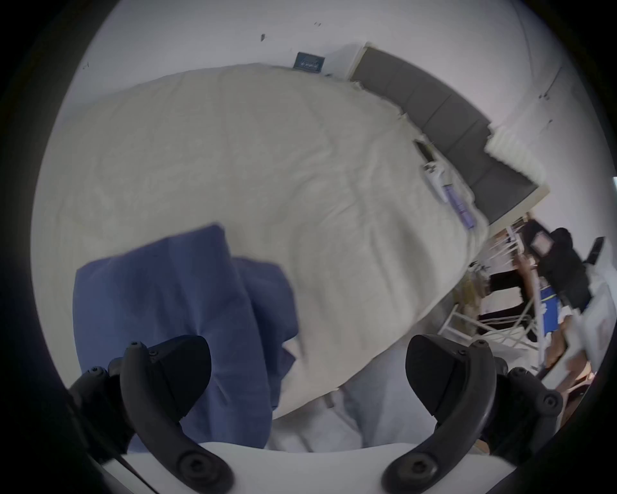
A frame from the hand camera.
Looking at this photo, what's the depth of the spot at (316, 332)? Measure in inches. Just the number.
7.2
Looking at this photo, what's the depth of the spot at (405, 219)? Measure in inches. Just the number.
12.6
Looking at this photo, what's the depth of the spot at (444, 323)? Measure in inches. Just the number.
33.0
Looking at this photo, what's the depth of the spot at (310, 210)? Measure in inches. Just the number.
9.7
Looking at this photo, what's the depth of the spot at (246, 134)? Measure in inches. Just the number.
10.8
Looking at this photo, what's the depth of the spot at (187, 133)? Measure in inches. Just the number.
9.2
